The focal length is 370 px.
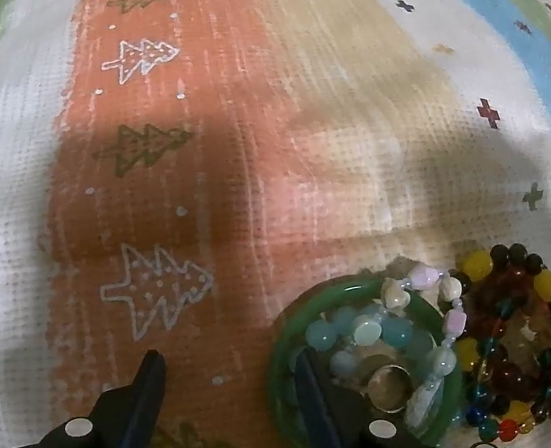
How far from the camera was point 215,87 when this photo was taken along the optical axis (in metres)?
0.166

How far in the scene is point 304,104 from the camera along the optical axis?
0.167 metres

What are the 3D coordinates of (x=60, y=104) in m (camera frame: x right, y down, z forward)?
(-0.104, -0.063, 0.153)

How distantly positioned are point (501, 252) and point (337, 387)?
0.102 metres

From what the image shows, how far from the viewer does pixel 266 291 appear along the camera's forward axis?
12.9 cm

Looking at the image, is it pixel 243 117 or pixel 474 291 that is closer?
pixel 474 291

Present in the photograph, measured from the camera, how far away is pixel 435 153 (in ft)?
0.532

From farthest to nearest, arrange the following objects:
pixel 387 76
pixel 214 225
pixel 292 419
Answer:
pixel 387 76 → pixel 214 225 → pixel 292 419

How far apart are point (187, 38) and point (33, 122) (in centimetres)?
9.3

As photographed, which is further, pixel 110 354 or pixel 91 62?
pixel 91 62

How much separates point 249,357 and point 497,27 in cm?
32.5

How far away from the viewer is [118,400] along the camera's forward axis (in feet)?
0.249

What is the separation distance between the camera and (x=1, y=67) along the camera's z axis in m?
0.164

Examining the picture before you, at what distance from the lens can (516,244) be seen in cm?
13.8

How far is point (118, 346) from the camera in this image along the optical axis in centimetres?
11.2

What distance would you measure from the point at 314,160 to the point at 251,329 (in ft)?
0.243

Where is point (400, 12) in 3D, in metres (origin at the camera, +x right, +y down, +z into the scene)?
(0.092, -0.152, 0.219)
